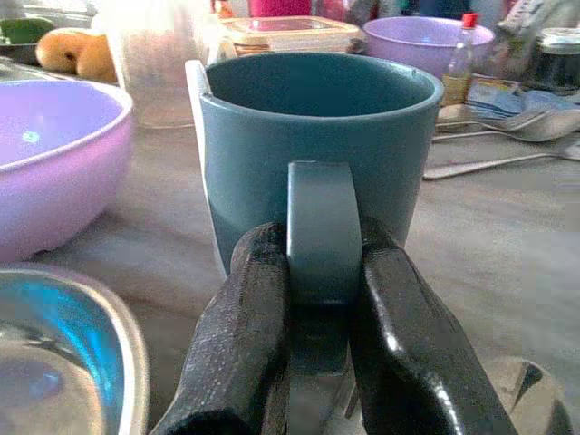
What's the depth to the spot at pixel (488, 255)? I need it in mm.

179

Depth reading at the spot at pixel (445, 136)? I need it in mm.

297

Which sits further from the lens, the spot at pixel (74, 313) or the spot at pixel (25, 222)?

spot at pixel (25, 222)

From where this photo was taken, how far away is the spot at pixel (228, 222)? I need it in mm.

110

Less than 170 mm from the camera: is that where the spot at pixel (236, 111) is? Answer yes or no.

yes

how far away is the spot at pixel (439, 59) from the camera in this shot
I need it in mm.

347

